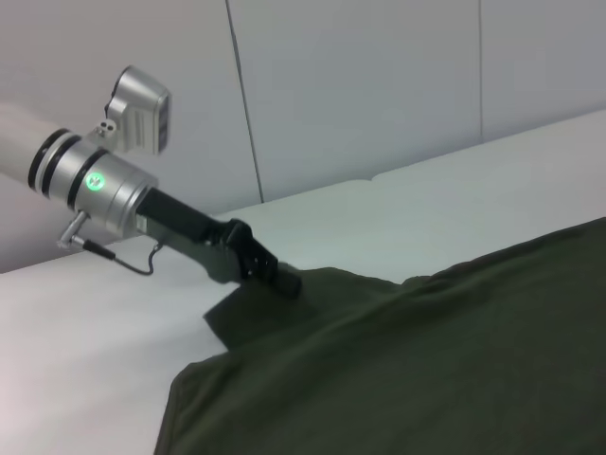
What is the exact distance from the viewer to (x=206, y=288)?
23.08 inches

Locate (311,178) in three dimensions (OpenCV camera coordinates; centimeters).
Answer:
(0.3, -7.6, 85.5)

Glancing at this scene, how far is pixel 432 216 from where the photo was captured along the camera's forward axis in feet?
2.225

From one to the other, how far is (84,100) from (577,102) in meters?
0.792

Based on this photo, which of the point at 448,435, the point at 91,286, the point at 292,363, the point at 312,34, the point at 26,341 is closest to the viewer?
the point at 448,435

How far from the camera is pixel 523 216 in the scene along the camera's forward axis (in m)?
0.641

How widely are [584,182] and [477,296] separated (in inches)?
12.87

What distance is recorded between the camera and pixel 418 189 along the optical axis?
77.4 centimetres

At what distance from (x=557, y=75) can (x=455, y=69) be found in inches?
7.91

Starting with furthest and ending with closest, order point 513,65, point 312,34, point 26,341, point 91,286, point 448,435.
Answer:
point 513,65
point 312,34
point 91,286
point 26,341
point 448,435

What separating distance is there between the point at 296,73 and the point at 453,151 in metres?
0.303

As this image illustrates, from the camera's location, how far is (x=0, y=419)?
433mm

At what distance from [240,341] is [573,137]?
65.6cm

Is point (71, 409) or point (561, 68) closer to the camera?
point (71, 409)

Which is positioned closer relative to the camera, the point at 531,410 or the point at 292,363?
the point at 531,410

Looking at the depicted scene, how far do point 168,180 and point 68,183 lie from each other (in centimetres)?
33.3

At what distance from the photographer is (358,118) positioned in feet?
2.792

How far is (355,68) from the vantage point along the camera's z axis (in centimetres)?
82.1

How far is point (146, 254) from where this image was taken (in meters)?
0.697

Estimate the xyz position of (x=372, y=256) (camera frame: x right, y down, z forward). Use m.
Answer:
(0.067, 0.028, 0.602)

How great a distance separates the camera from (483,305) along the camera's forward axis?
1.509ft

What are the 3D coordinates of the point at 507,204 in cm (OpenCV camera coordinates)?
(23.3, -3.0, 68.0)

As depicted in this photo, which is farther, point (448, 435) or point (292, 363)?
point (292, 363)
